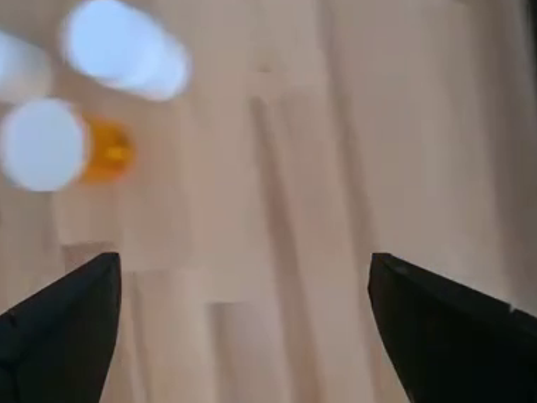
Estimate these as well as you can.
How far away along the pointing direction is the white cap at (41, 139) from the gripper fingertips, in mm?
118 mm along the approach axis.
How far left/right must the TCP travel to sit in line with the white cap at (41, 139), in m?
Best guess: 0.090 m left.
